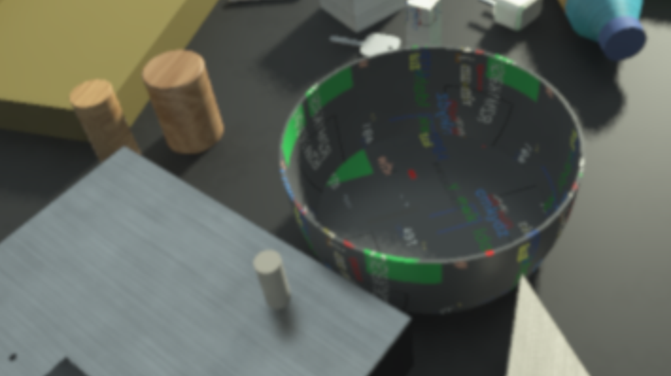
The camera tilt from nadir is 42 degrees.
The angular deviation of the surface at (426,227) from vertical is 90 degrees.
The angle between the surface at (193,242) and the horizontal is 0 degrees.
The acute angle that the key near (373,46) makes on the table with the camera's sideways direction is 22 degrees.
